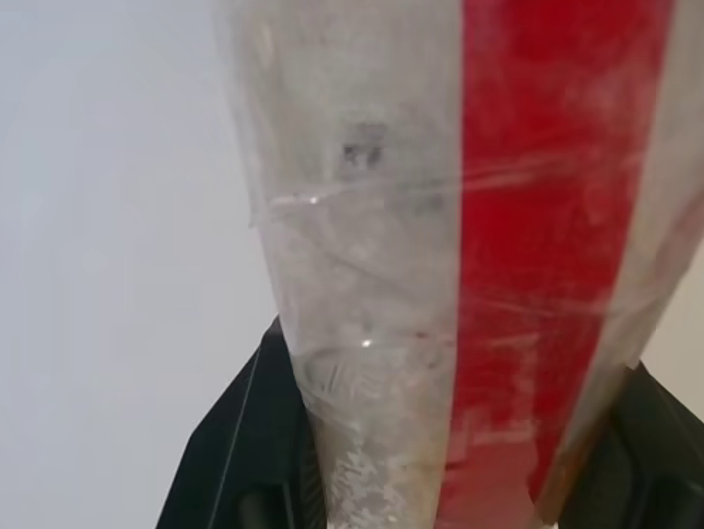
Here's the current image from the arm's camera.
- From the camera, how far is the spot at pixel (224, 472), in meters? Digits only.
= 0.063
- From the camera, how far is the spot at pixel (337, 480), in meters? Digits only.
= 0.072
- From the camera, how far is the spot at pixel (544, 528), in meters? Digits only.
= 0.076
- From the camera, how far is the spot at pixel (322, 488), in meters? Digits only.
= 0.073
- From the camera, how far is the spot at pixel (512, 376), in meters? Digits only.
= 0.061
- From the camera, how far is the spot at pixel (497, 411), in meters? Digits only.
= 0.062
